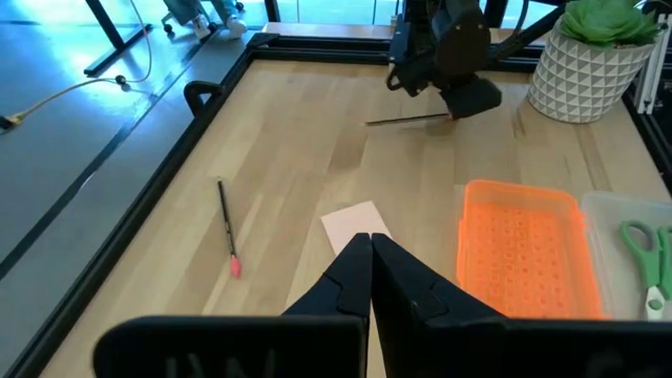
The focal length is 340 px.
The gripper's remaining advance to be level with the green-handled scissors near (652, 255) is 24.4 cm.
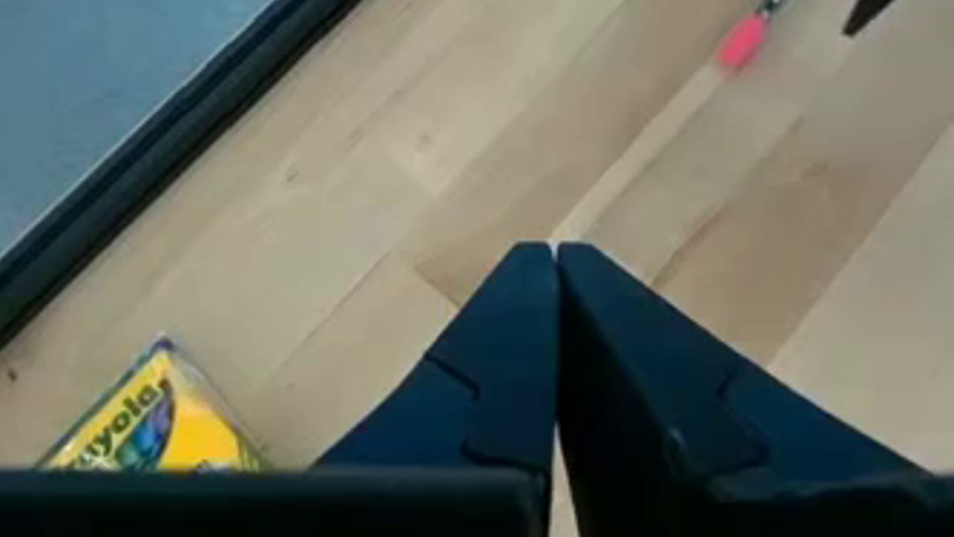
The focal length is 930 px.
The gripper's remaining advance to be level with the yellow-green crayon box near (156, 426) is 17.9 cm.
